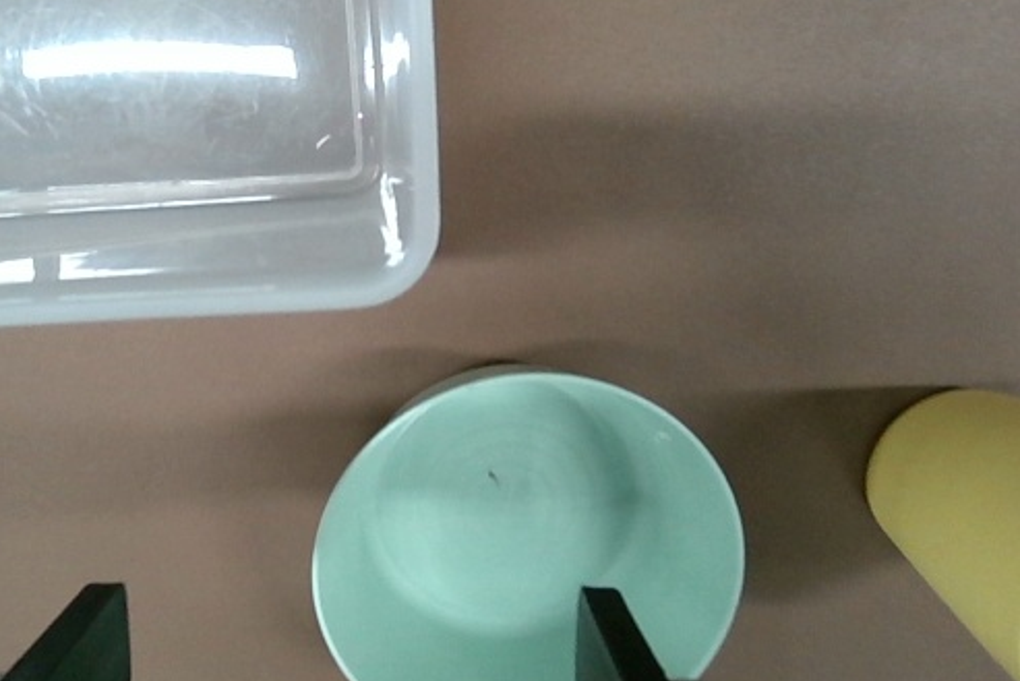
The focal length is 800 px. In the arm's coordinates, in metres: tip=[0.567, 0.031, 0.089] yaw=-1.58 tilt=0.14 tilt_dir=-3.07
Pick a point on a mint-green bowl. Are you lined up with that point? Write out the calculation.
Mint-green bowl: pixel (516, 489)
Where the gripper would land: (363, 487)
Offset right in the image ~ 0.049 m
Offset up in the image ~ -0.011 m
Image right, in the arm's axes = (cos(yaw), sin(yaw)) = (cos(-1.58), sin(-1.58)) = (-0.009, -1.000)
Image up, in the arm's axes = (-sin(yaw), cos(yaw)) = (1.000, -0.009)
Move = offset right * image right + offset up * image up = 0.049 * (-0.009, -1.000) + (-0.011) * (1.000, -0.009) = (-0.011, -0.049) m
Goal = tip + move = (0.567, 0.031) + (-0.011, -0.049) = (0.556, -0.018) m
Length of the move = sqrt((-0.011)**2 + (-0.049)**2) = 0.050 m
Lined up (within 0.02 m)? 0.050 >= 0.02, so no
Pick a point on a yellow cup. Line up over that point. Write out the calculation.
Yellow cup: pixel (963, 468)
Where the gripper would land: (363, 487)
Offset right in the image ~ 0.168 m
Offset up in the image ~ 0.009 m
Image right, in the arm's axes = (cos(yaw), sin(yaw)) = (cos(-1.58), sin(-1.58)) = (-0.009, -1.000)
Image up, in the arm's axes = (-sin(yaw), cos(yaw)) = (1.000, -0.009)
Move = offset right * image right + offset up * image up = 0.168 * (-0.009, -1.000) + 0.009 * (1.000, -0.009) = (0.007, -0.168) m
Goal = tip + move = (0.567, 0.031) + (0.007, -0.168) = (0.574, -0.137) m
Length of the move = sqrt(0.007**2 + (-0.168)**2) = 0.168 m
Lined up before the move (within 0.02 m)? 0.168 >= 0.02, so no
